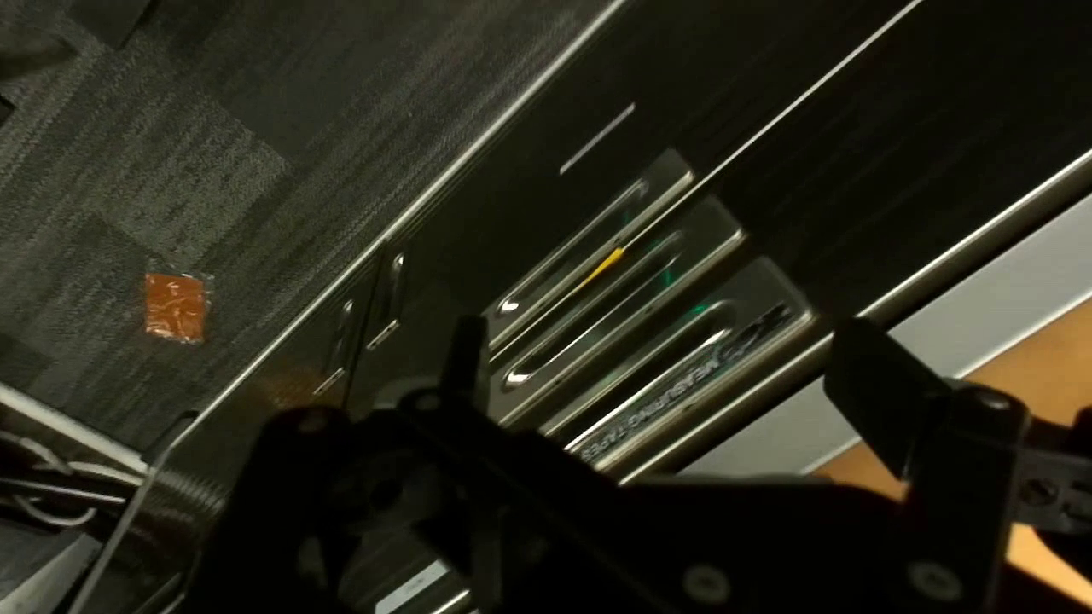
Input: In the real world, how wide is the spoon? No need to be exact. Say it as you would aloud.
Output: Not visible.
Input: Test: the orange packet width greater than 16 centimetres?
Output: No.
